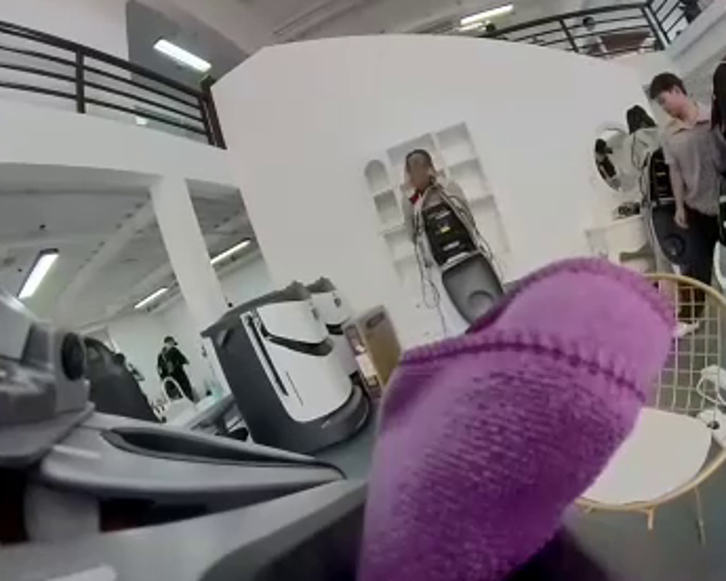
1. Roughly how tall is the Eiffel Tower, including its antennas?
The Eiffel Tower is about 330 metres tall.
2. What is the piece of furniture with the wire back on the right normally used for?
Sitting on
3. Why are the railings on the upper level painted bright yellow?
They aren't yellow; they're dark.
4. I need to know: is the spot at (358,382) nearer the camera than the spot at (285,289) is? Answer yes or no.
No.
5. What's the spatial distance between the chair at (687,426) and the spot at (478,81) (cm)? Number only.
280
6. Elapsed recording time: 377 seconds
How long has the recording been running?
377 seconds
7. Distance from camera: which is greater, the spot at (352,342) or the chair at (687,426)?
spot at (352,342)
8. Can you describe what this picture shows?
A purple fabric item is held up close to the camera in a bright white indoor space with people, machines, a wire-backed chair and an upper level with dark railings.
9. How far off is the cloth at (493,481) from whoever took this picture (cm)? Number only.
5
